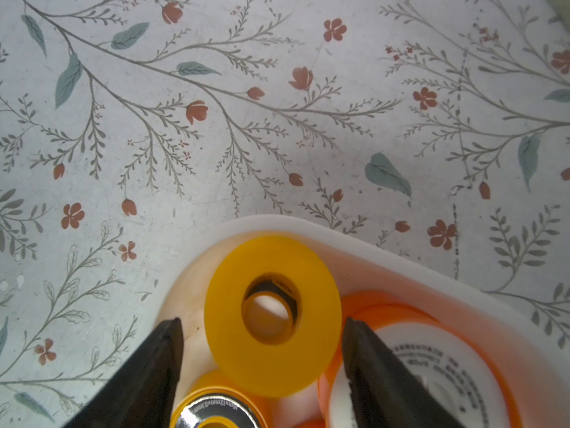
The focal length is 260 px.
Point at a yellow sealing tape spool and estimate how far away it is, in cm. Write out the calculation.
Location: (281, 264)
Opposite edges: (204, 316), (341, 316)
Apparent size = 341 − 204 = 137 px
True size ≈ 5.9 cm
Distance = focal length × true size ÷ apparent size = 260 × 5.9 ÷ 137 = 11.2 cm
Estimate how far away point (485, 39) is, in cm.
17.7
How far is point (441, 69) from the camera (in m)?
0.176
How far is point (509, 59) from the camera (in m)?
0.174
